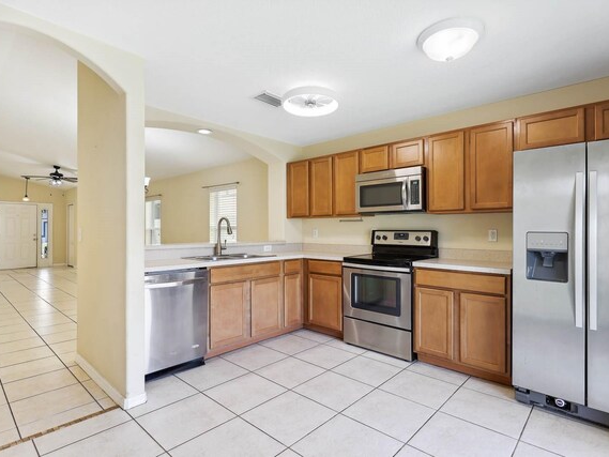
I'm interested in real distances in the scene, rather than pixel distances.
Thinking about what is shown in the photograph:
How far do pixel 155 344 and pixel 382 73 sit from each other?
109 inches

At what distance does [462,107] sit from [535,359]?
7.44 feet

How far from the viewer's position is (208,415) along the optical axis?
7.26 feet

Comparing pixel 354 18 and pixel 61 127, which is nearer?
pixel 354 18

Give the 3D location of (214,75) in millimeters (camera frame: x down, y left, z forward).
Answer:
(-1193, 698, 2658)

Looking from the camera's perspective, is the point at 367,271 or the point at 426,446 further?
the point at 367,271

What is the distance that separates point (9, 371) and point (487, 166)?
442cm

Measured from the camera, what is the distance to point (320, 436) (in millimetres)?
1986

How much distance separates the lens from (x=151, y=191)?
8.69 m

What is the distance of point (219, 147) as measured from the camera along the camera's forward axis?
5.44 m

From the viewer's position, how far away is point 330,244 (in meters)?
4.51

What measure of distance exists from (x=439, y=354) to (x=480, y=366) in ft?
1.08

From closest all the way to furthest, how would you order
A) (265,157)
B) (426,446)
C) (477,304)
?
(426,446), (477,304), (265,157)

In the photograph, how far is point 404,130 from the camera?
3.75m

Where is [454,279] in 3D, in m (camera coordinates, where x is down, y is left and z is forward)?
(0.43, -1.25, 2.81)

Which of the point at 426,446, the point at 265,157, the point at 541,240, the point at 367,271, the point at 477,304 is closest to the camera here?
the point at 426,446

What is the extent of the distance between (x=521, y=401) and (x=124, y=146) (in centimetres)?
324

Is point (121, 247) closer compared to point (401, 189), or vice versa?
point (121, 247)

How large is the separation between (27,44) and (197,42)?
5.14 feet

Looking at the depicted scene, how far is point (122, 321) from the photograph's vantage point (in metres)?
2.33

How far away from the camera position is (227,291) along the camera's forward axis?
3264 millimetres

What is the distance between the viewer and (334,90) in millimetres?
2906

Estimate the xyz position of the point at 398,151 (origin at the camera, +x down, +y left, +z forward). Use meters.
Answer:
(-0.80, -0.98, 3.50)
